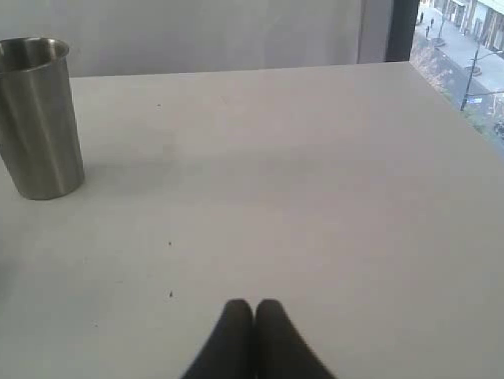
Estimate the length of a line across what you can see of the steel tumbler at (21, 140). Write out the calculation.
Real span ≈ 13.3 cm
Edge pixels: (9, 39), (28, 198)
Apparent span = √((28 - 9)² + (198 - 39)²) = 160 px
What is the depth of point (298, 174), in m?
0.470
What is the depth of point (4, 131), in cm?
38.7
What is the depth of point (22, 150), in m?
0.400
